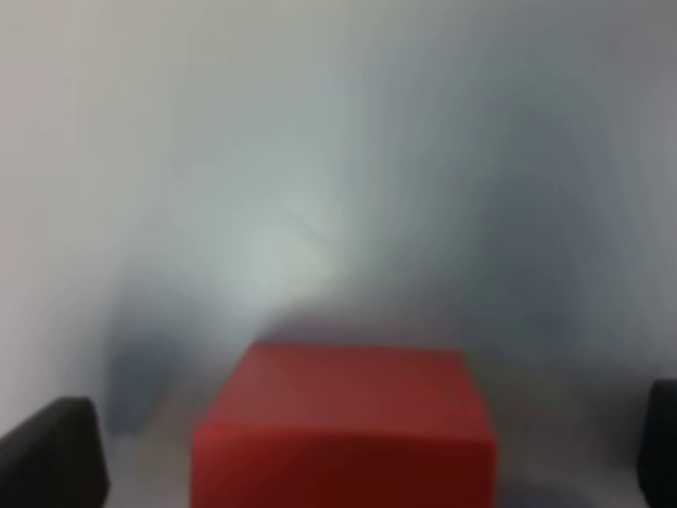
Checking: how far is the small red cube at (342, 435) from the point at (448, 112)? I need it in cm. Return JSON.
Answer:
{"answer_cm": 7.1}
Checking: how far is the point at (514, 344) from the point at (326, 117)? I need it in cm. Return JSON.
Answer:
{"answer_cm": 6.2}
Checking: how far is the point at (625, 368) from the point at (646, 235)? I need it in cm. Return JSON.
Answer:
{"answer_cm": 2.8}
Checking: how far is the point at (596, 407) from the point at (355, 423)? I need it in cm. Return JSON.
Answer:
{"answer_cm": 6.5}
In this picture, how far from the camera is the small red cube at (342, 435)? I need it in cm. Return JSON.
Answer:
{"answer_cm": 9.5}
